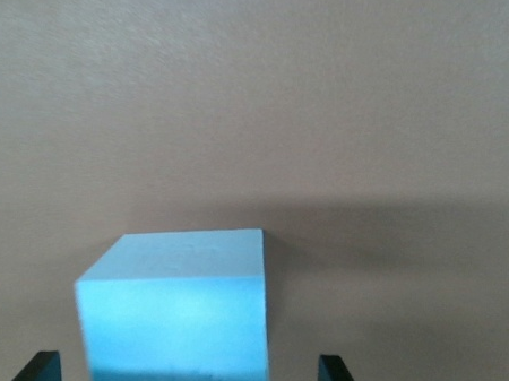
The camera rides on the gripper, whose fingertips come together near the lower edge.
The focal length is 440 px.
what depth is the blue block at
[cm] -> 13.7 cm
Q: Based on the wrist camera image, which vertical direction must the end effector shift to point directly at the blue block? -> up
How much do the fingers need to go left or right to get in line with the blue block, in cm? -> left 0.6 cm
